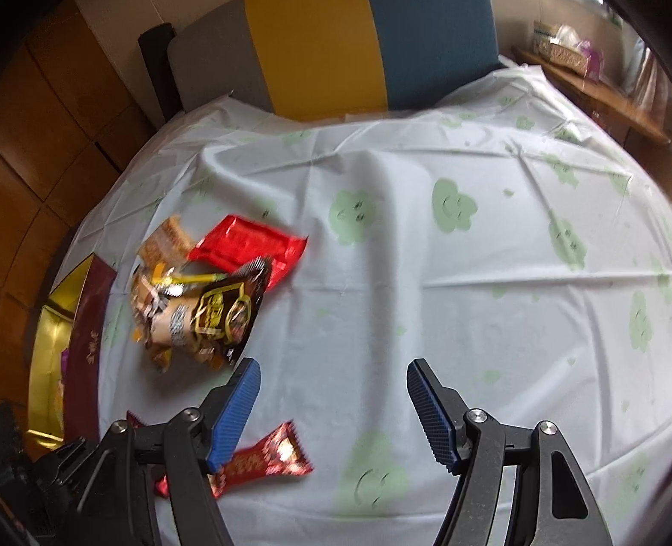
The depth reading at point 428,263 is 7.6 in.
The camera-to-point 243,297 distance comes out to 7.0 in.
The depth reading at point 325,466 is 5.2 in.
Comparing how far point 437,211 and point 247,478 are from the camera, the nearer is point 247,478.
